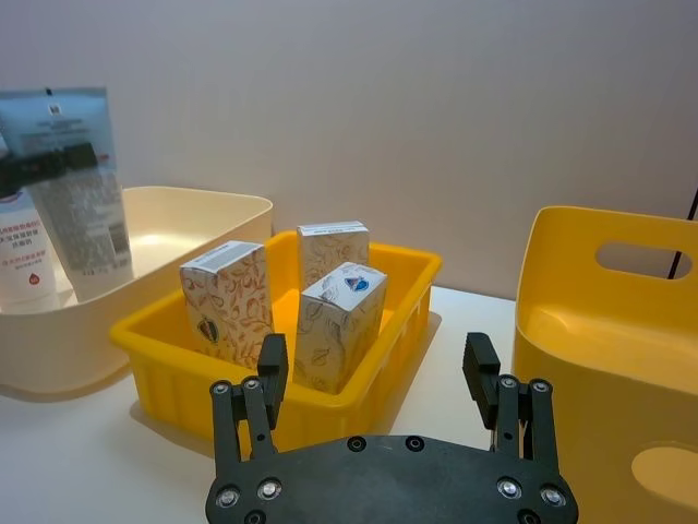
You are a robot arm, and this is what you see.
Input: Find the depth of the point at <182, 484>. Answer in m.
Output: Looks like 0.261 m.
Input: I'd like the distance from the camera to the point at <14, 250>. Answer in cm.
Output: Looks like 39.2 cm.
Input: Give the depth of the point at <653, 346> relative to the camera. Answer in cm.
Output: The camera is 40.8 cm from the point at <653, 346>.
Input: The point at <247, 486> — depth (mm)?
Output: The point at <247, 486> sits about 109 mm away.
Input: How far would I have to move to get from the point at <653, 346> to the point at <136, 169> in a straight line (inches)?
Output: About 27.7 in.
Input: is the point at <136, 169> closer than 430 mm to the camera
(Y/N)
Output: N
